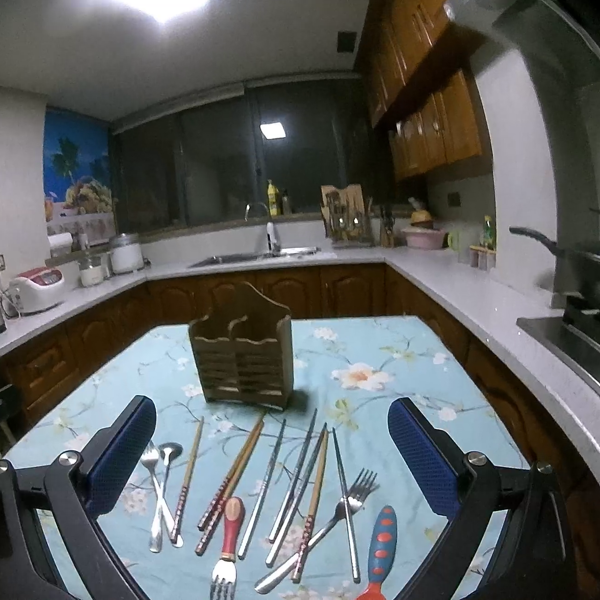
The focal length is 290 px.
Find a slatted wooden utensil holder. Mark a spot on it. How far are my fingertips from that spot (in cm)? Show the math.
Where the fingertips would meet: pixel (272, 395), depth ~ 12.9 cm
Slatted wooden utensil holder: pixel (241, 369), depth ~ 42.0 cm
Ahead = object depth - fingertip depth = 42.0 - 12.9 = 29.1 cm
Right of the fingertips ~ -4.3 cm
Down from the fingertips ~ 4.2 cm
Straight-line distance = sqrt(ahead**2 + right**2 + down**2) = sqrt(29.1**2 + (-4.3)**2 + 4.2**2) = 29.7 cm
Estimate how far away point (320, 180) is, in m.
1.949
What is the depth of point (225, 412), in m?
0.426
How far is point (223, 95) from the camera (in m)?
1.778
